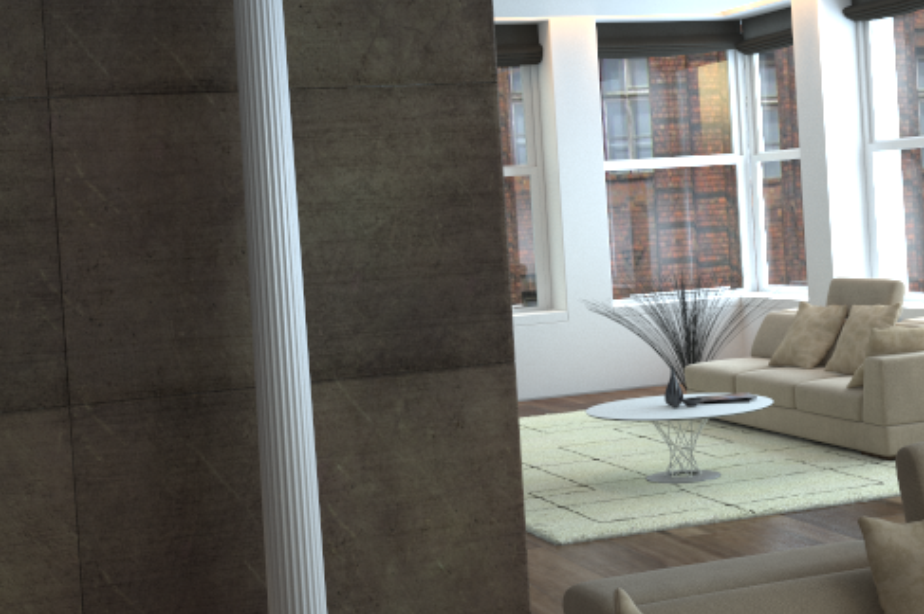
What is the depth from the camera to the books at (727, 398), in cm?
928.1
